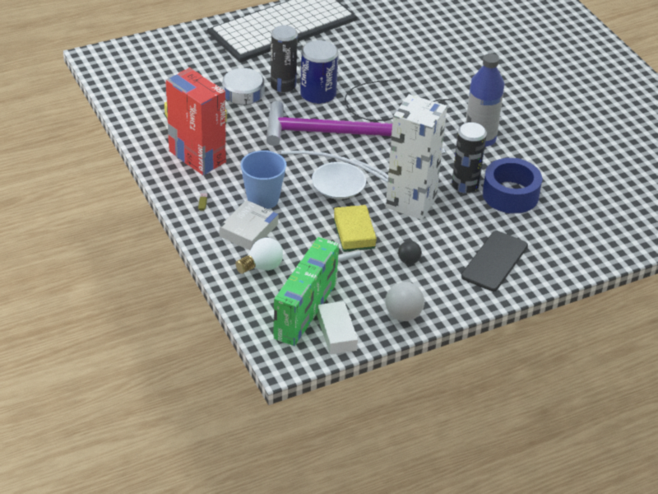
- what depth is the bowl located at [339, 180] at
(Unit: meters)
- 2.75 m
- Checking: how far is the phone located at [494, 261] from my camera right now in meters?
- 2.59 m
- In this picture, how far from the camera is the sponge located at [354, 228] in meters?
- 2.62 m
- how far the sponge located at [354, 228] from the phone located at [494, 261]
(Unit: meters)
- 0.26 m
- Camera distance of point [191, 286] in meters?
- 3.50 m
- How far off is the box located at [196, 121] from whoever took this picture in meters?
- 2.68 m
